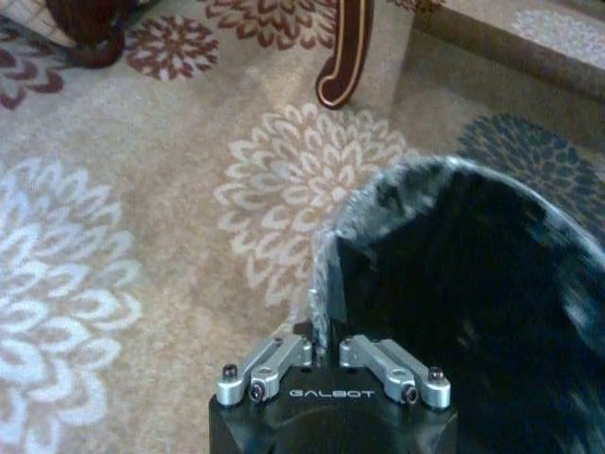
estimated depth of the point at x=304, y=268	50.8 centimeters
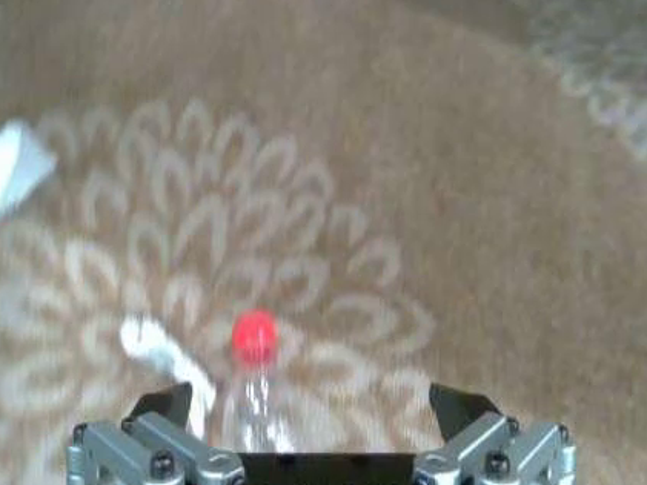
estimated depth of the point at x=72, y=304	36.8 centimeters
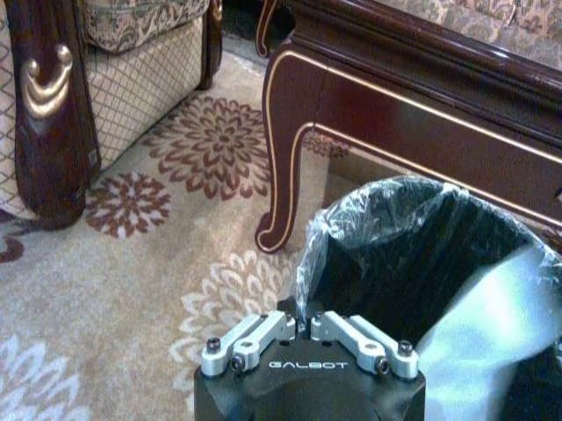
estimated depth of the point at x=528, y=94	49.2 centimeters
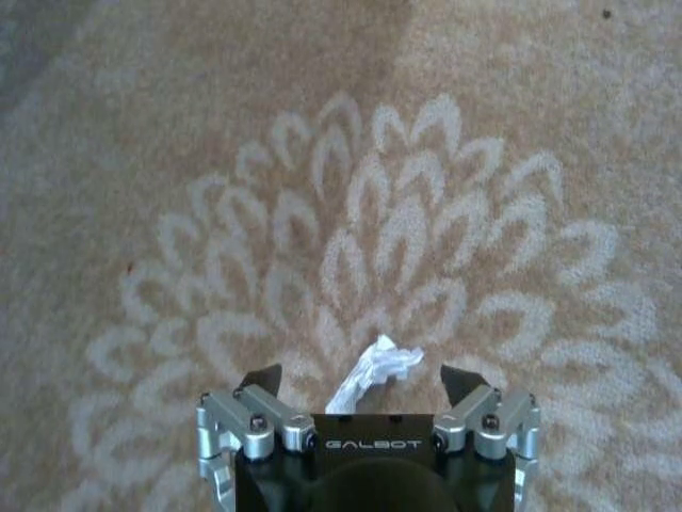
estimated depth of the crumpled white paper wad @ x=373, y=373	23.9 centimeters
